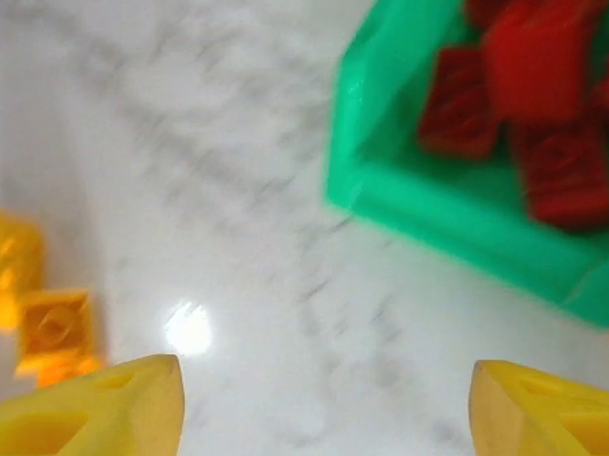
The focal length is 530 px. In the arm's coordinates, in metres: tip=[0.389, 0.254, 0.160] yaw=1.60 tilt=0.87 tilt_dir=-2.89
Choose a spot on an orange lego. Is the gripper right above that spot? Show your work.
Orange lego: at (7, 245)
Going straight down, the gripper lands at: (415, 398)
Gap right in the picture ≈ -0.199 m
Gap up in the picture ≈ 0.073 m
Picture right, in the arm's axes = (cos(yaw), sin(yaw)) = (cos(1.60), sin(1.60)) = (-0.029, 1.000)
Picture up, in the arm's axes = (-sin(yaw), cos(yaw)) = (-1.000, -0.029)
Move = gap right × picture right + gap up × picture up = -0.199 × (-0.029, 1.000) + 0.073 × (-1.000, -0.029) = (-0.067, -0.201) m
Target = tip + move = (0.389, 0.254) + (-0.067, -0.201) = (0.322, 0.053) m
Length of the move = √((-0.067)² + (-0.201)²) = 0.212 m
Lined up (within 0.02 m)? 0.212 ≥ 0.02, so no
